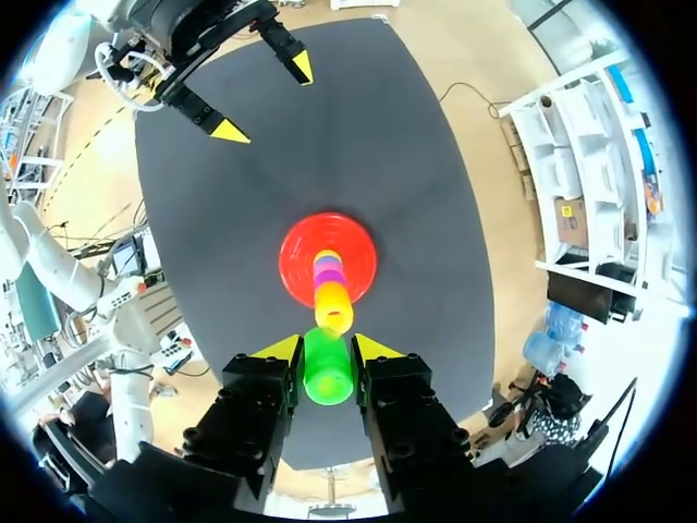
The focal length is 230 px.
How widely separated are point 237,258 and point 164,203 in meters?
0.21

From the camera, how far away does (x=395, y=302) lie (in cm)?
42.8

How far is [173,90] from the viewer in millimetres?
118

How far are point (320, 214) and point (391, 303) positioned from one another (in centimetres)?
21.4

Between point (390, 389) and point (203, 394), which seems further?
point (203, 394)

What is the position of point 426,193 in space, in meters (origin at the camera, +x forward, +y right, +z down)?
(0.401, 0.171, -0.116)

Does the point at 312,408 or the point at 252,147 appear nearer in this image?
the point at 252,147

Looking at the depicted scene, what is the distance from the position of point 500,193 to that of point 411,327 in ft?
3.93

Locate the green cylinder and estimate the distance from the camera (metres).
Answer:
(327,369), 0.108 metres

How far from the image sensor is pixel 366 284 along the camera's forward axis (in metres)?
0.40

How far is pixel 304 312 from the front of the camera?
1.377ft

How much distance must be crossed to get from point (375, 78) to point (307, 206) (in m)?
0.30

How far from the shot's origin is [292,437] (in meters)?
0.47

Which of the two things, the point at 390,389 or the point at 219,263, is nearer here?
the point at 390,389

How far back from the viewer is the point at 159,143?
0.35 meters

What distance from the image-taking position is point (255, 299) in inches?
16.25

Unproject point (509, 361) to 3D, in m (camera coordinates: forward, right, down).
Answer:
(1.291, 1.376, 0.845)

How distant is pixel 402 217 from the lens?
0.41 m
